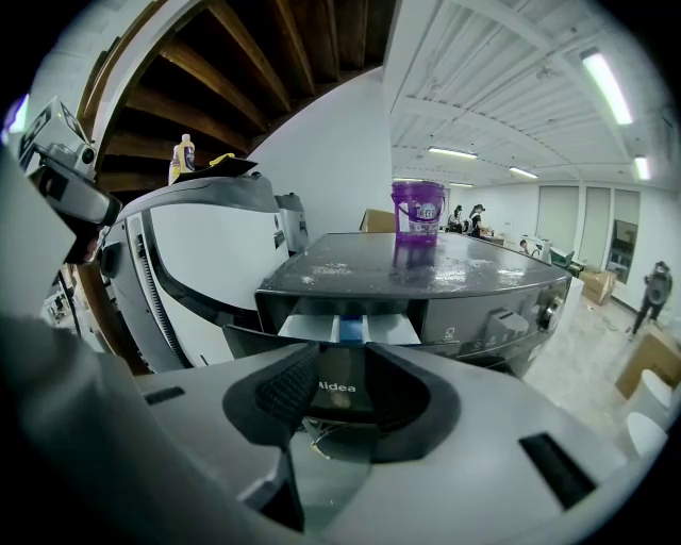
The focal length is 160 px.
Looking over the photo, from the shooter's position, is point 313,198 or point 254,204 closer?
point 254,204

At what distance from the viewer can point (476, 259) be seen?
27.5 centimetres

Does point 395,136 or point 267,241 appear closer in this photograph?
point 267,241

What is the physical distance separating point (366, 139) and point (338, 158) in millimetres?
349

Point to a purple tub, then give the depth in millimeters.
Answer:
(416,213), 430 millimeters

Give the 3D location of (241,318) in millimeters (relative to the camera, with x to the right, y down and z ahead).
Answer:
(-285, 143, 391)

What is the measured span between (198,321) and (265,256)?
0.271 metres

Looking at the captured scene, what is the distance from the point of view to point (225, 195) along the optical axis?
0.337 metres

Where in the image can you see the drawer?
[351, 325]

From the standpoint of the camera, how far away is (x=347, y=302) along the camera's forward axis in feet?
0.579

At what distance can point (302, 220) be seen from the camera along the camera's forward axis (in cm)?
127.6

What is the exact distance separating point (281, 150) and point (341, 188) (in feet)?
2.357

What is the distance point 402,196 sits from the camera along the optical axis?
1.456ft

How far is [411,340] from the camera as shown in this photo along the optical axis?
16.8cm

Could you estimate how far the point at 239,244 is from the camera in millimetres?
375

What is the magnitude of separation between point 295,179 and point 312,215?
15.82 inches

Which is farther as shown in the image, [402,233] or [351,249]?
[402,233]

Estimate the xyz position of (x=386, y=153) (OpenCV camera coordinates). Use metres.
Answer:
(0.451, -1.181, 1.434)

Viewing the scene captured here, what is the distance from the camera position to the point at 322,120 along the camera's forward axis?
1.242 meters
